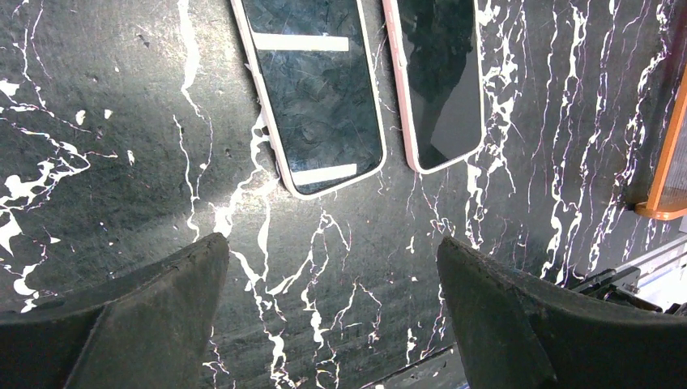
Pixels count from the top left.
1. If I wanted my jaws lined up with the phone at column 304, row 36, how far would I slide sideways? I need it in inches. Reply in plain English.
For the fingers to line up with the phone at column 304, row 36, the hand should shift 0.7 inches left.
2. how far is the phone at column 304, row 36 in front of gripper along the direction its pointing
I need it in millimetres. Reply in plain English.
The approach depth from the fingertips to the phone at column 304, row 36 is about 118 millimetres.
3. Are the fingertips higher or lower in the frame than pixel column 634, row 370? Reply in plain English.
In the frame, the fingertips appear higher than pixel column 634, row 370.
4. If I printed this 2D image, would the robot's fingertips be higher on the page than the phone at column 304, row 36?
No.
